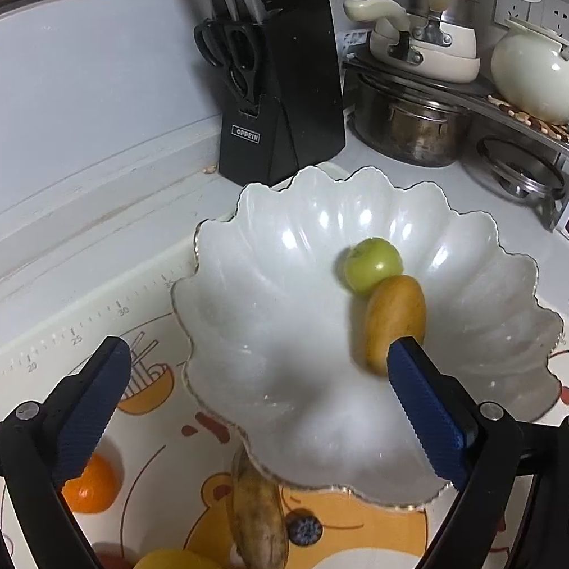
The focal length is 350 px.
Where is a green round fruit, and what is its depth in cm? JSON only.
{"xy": [373, 265], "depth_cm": 26.5}
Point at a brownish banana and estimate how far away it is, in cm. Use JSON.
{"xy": [260, 521], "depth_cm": 14.5}
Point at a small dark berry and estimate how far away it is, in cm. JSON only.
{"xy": [305, 531], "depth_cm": 14.8}
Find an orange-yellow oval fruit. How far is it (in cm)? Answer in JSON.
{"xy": [392, 322], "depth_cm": 22.8}
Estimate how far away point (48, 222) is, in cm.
31.9
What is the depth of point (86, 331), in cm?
26.2
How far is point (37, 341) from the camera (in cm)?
25.0
